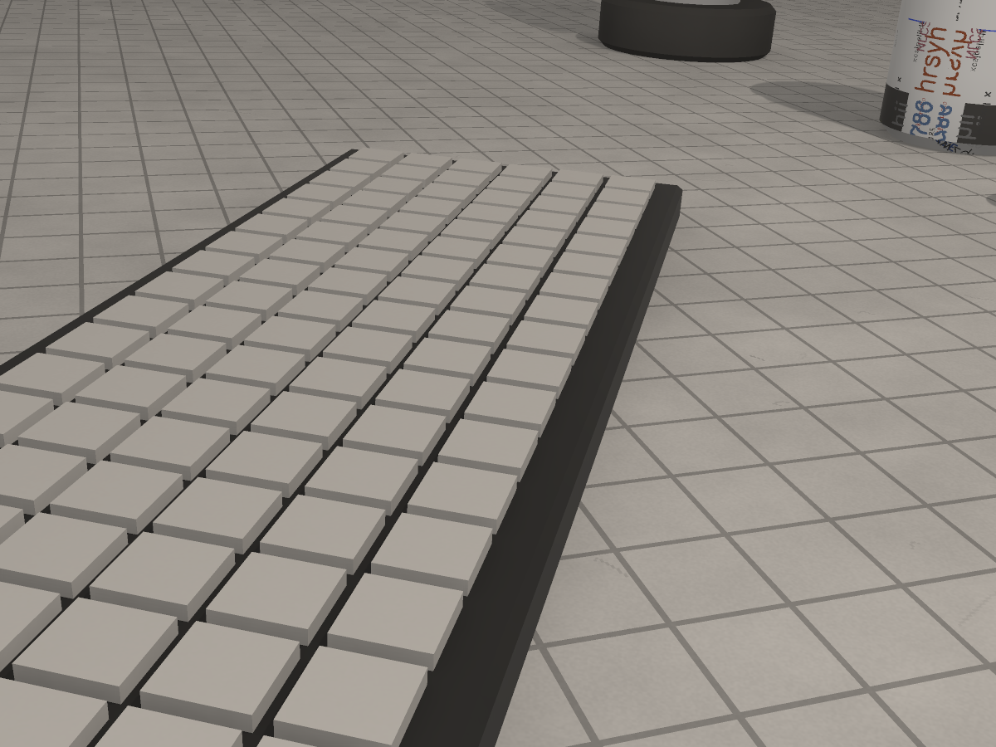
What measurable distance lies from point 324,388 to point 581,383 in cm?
5.7

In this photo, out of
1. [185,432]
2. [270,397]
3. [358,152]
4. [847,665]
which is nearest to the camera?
[847,665]

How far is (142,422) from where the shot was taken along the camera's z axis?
228mm

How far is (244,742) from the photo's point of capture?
149 mm

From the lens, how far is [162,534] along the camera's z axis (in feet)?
0.624

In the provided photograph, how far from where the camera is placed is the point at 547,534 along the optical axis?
0.200 m

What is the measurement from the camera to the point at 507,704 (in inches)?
6.84

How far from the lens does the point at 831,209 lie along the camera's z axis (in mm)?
454

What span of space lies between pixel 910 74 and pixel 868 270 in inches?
8.72

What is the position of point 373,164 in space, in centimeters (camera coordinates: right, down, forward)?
(-4.5, -7.5, 41.2)

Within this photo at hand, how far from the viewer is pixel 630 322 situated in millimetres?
296

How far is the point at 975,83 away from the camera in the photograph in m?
0.542

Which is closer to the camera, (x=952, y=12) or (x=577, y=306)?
(x=577, y=306)

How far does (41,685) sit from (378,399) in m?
0.096

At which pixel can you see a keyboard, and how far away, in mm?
(319, 461), 218 mm

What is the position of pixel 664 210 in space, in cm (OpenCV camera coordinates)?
(5.6, -5.5, 38.9)
